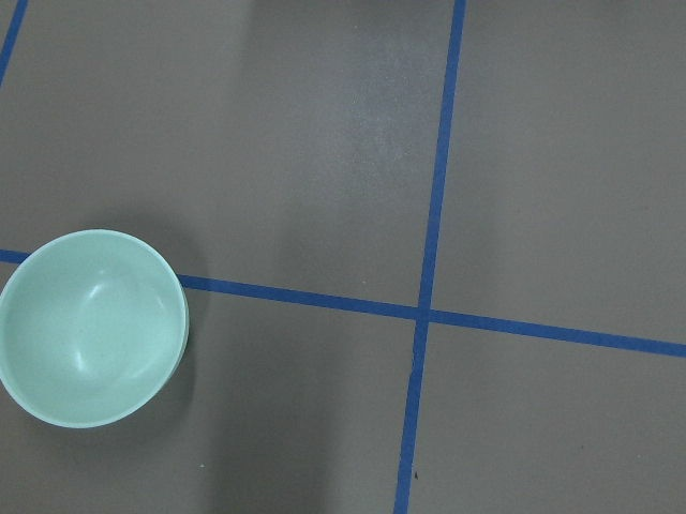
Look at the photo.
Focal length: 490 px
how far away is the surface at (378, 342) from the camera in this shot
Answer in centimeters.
39.1 cm.
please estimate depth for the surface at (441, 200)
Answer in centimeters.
41.3 cm.
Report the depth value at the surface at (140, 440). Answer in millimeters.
378 mm.
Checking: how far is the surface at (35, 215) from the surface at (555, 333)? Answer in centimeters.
43.8 cm.
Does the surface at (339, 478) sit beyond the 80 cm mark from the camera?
No.
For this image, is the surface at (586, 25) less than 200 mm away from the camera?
No.
